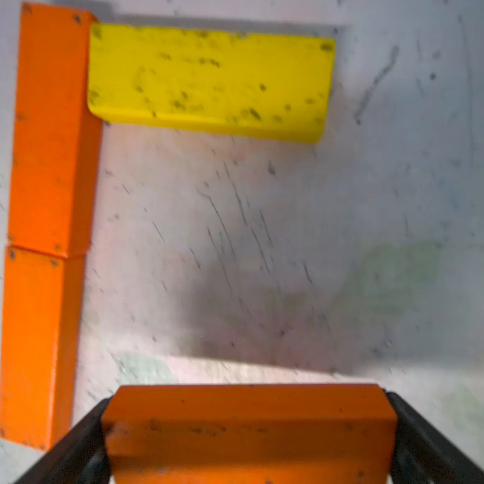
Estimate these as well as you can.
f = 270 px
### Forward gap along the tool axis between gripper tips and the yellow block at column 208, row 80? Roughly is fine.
52 millimetres

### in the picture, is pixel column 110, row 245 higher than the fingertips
yes

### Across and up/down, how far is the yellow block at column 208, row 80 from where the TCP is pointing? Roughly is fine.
14 millimetres left; 95 millimetres up

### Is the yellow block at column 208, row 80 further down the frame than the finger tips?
no

